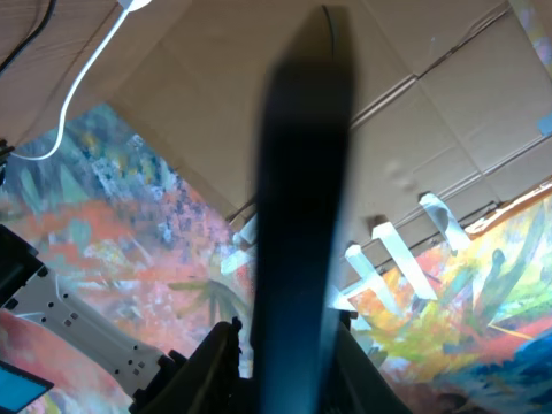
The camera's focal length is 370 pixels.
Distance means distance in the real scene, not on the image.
**Measure the spot at 48,178 to the spot at 43,311, straight line.**
around 30.4 inches

**Estimate how far from the lens the spot at 23,220 is.**
around 45.3 inches

**camera to the spot at 504,261 distance pls**
around 44.9 inches

**Taking depth into account, what's the distance between the spot at 23,220 and the spot at 504,261?**
around 58.7 inches

**How far from the camera would you say the spot at 478,396 is?**
around 58.1 inches

**depth check: the spot at 43,311 beyond the spot at 419,119? (yes/no)**
no

**How far away does the spot at 409,291 sit from the point where this was shot?**
around 47.2 inches

